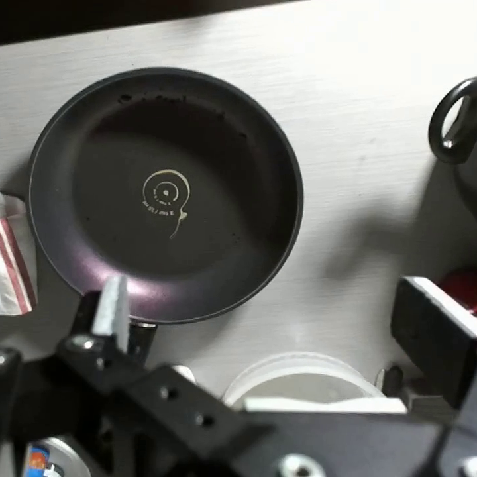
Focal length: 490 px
1. Tell me the width of the pan @ (165, 179) in the real world. [meters]
0.303 m
2. distance camera the pan @ (165, 179)
[meters]
0.578 m
